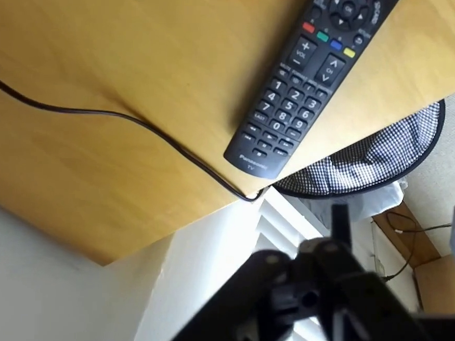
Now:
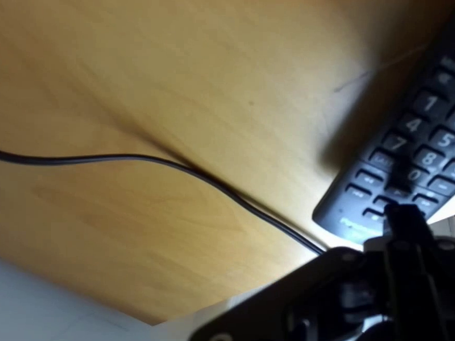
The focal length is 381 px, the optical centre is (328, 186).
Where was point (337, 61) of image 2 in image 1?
[235, 63]
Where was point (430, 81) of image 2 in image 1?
[276, 74]
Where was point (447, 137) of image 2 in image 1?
[289, 104]
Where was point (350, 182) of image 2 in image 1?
[243, 130]
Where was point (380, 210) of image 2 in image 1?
[262, 149]
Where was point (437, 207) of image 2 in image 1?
[293, 148]
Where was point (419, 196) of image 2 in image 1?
[282, 140]
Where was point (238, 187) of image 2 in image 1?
[178, 139]
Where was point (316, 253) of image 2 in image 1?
[229, 191]
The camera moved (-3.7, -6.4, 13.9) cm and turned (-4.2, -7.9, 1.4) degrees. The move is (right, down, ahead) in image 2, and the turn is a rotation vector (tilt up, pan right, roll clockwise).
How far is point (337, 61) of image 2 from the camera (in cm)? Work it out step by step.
Same point in image 1: (235, 63)
Lens distortion: small
Without the rotation = (235, 63) rotated by (4.2, 7.9, -1.4) degrees = (284, 36)
Disparity in x = 284 - 337 = -53 px
Pixels from centre = 284 - 328 = -44 px
Depth = (focal length * move right - pixels from centre * move ahead) / disparity = (381 * (-3.7) - (-44) * 13.9) / (-53) = (-1409.7 - (-611.6)) / (-53) = -798.1 / (-53) = 15.1 cm
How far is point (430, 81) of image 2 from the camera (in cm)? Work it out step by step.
Same point in image 1: (276, 74)
Lens distortion: small
Without the rotation = (276, 74) rotated by (4.2, 7.9, -1.4) degrees = (325, 45)
Disparity in x = 325 - 430 = -105 px
Pixels from centre = 325 - 328 = -3 px
Depth = (focal length * move right - pixels from centre * move ahead) / disparity = (381 * (-3.7) - (-3) * 13.9) / (-105) = (-1409.7 - (-41.7)) / (-105) = -1368 / (-105) = 13.0 cm
